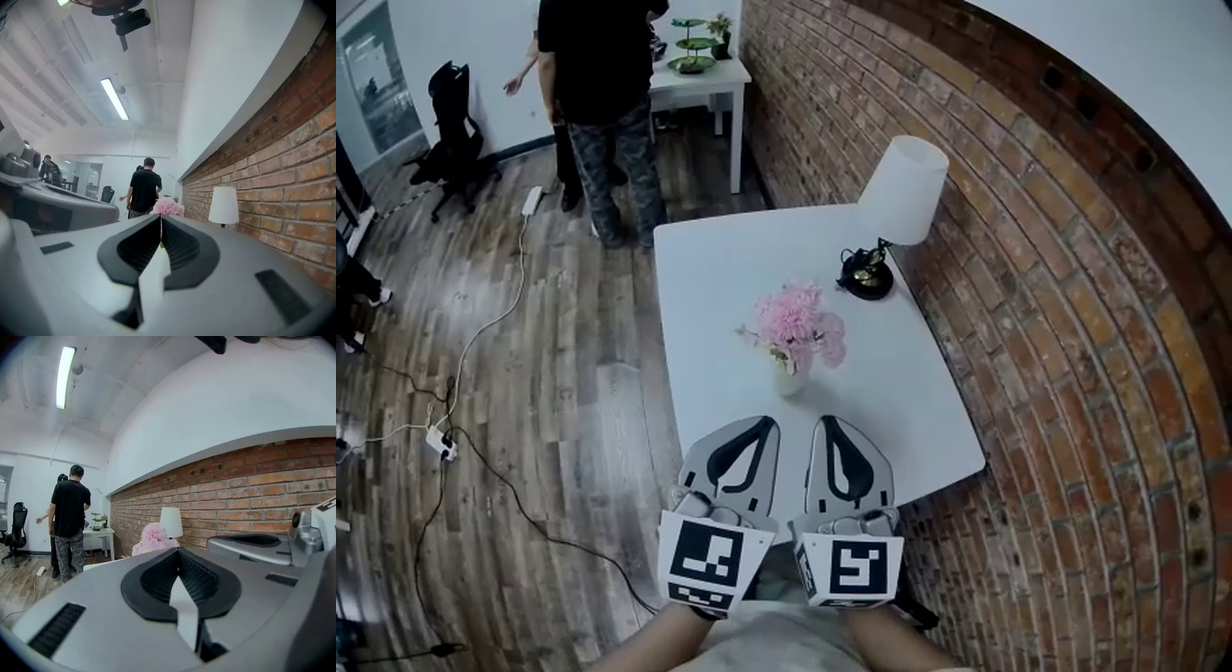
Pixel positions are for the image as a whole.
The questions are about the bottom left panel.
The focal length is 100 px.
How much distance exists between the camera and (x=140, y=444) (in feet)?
3.309

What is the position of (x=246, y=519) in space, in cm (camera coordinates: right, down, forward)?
(39.3, 7.7, 40.5)

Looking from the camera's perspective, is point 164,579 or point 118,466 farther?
point 118,466

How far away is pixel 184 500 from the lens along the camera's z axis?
0.711m

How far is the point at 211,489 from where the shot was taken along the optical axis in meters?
0.561

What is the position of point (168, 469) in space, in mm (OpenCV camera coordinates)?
(5, -277, 784)

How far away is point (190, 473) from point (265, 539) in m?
0.646

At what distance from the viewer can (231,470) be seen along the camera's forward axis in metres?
0.476

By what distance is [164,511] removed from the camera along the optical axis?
598mm

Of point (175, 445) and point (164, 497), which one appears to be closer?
point (175, 445)

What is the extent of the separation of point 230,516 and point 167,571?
0.509 metres

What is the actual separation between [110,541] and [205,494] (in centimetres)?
160.8

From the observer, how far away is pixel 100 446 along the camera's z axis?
2.176 m

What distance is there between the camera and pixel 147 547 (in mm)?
206

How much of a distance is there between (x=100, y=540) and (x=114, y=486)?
4.916 ft

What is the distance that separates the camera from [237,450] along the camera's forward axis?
44.5 cm

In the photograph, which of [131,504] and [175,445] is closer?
[175,445]
